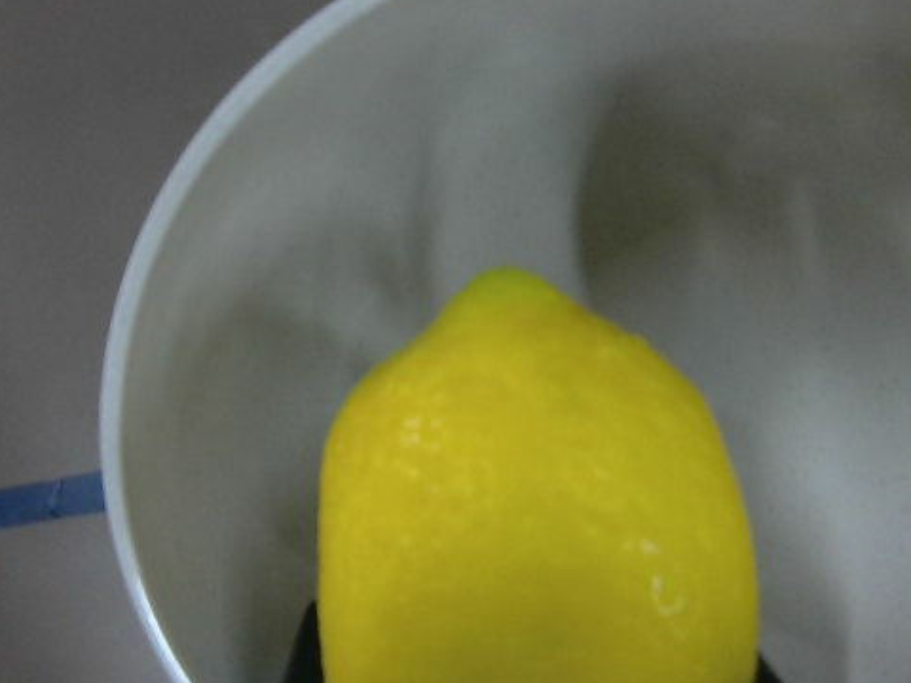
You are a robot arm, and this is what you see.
From the tips of the fingers, how far is it to the bowl located at <760, 131>? Give it in millimetres.
It's 115 millimetres.
Quick one: gripper-relative move to the lemon located at <541, 590>, all three components? Give it in millimetres.
Head 2 millimetres right, 22 millimetres up and 27 millimetres back.
